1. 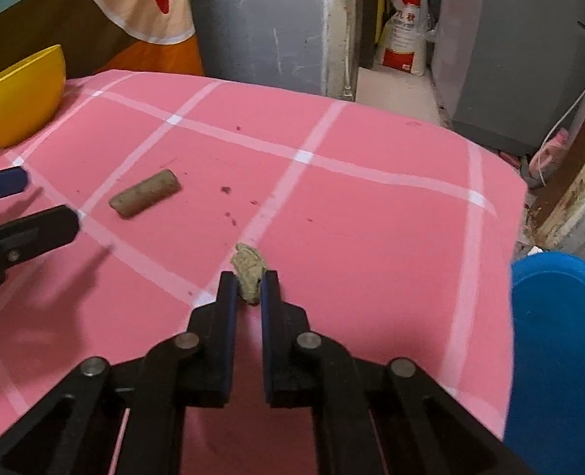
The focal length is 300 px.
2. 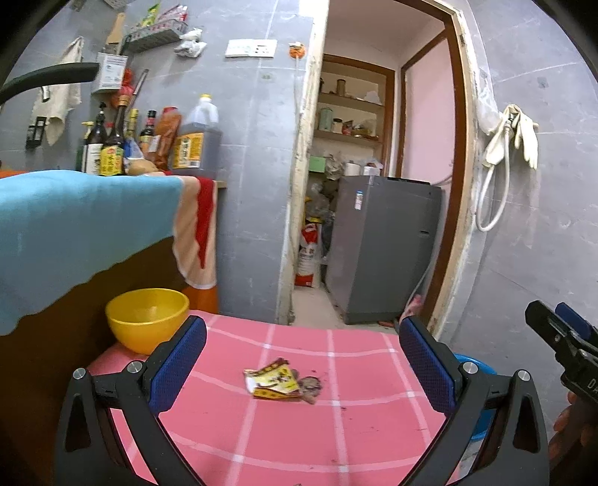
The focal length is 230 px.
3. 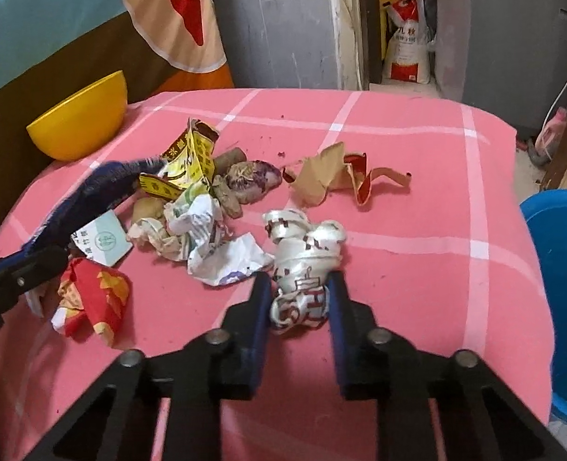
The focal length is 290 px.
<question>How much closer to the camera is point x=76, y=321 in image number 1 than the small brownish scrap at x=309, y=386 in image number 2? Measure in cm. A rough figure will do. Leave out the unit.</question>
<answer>14</answer>
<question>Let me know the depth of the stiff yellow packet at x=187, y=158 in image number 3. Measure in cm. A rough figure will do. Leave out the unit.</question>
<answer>19</answer>
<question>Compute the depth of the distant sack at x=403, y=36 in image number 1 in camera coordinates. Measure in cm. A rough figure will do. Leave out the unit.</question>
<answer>109</answer>
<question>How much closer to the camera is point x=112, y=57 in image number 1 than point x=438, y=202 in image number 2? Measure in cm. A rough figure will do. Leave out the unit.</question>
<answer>81</answer>
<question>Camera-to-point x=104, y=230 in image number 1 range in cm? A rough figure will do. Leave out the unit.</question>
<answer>15</answer>
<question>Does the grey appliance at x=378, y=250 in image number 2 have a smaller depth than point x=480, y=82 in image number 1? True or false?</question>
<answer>false</answer>
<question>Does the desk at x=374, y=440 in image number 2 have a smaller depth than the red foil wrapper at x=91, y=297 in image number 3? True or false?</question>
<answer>false</answer>
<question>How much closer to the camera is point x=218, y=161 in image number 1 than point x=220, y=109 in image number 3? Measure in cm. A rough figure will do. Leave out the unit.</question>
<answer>9</answer>
